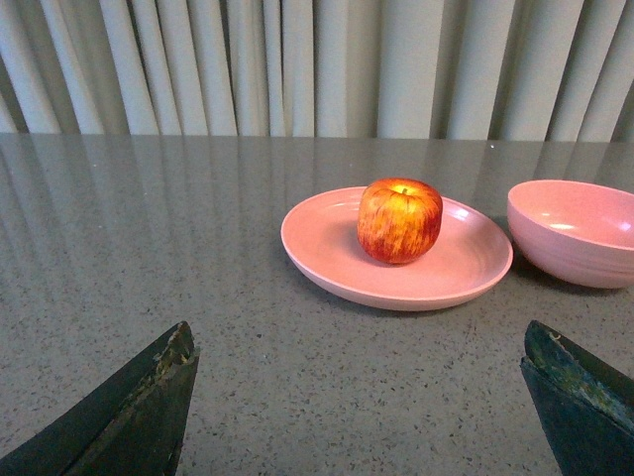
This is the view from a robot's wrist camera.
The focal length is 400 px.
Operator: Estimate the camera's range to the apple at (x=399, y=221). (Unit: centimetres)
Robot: 29.9 centimetres.
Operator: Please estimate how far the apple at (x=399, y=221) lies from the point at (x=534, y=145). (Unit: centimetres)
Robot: 53.0 centimetres.
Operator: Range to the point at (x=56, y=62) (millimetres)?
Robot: 675 millimetres.
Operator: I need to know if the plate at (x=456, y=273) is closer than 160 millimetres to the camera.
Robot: No.
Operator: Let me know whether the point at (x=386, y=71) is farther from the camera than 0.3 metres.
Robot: Yes.
